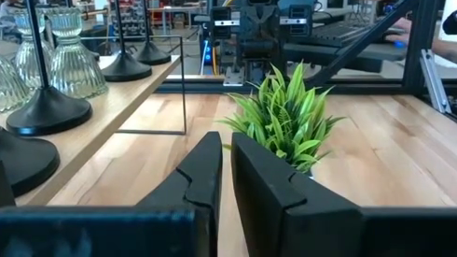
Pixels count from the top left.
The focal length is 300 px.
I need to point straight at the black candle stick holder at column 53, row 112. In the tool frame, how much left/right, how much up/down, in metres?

left by 0.123 m, down by 0.039 m

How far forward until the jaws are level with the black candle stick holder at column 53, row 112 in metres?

0.116 m

